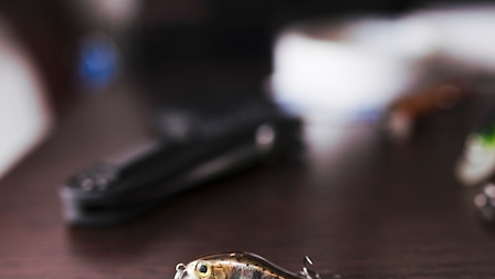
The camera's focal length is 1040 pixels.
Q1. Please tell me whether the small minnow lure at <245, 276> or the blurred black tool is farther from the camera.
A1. The blurred black tool.

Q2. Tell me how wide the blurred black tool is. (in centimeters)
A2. 3 cm.

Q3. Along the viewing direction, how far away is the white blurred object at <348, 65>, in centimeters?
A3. 47 cm.

